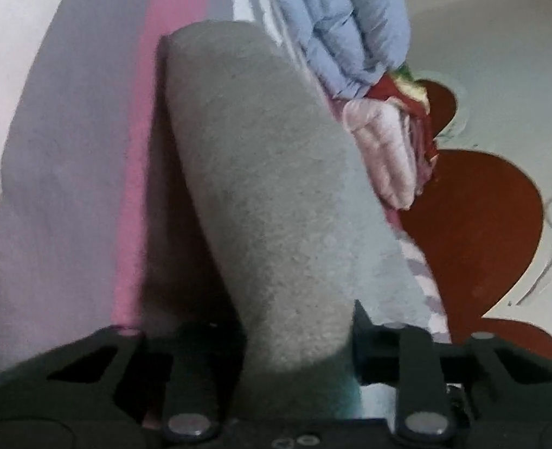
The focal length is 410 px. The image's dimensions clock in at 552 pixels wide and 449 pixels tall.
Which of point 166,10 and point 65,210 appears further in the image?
point 166,10

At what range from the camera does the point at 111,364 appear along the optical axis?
7.9 centimetres

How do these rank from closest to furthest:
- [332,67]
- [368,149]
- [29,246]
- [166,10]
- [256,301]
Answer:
[29,246], [256,301], [166,10], [332,67], [368,149]

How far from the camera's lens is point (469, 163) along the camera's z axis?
1350mm

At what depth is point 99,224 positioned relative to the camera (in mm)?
109

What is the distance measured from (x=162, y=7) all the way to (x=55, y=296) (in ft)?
0.539

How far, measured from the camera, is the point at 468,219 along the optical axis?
127.2 centimetres

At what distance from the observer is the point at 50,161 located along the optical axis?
9.5 centimetres

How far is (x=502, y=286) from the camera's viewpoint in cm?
113.8

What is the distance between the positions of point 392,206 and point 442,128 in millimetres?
423

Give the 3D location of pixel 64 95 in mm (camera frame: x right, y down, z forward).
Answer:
(-65, -38, 106)

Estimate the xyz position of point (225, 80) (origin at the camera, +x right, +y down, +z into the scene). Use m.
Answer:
(-0.019, -0.053, 0.143)

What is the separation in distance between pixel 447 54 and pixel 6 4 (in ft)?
6.337

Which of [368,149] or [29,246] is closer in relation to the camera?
[29,246]

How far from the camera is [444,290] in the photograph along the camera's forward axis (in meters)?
1.217

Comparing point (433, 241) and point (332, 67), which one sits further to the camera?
point (433, 241)

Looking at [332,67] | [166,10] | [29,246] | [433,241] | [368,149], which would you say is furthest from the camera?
[433,241]

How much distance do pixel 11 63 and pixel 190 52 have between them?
82 millimetres

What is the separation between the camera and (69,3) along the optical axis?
11.6 centimetres

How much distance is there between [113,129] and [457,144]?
1554 millimetres

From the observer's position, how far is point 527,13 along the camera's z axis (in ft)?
5.068

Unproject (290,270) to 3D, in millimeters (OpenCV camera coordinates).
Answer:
(4, 12, 109)

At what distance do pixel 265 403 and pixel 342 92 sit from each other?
3.279ft
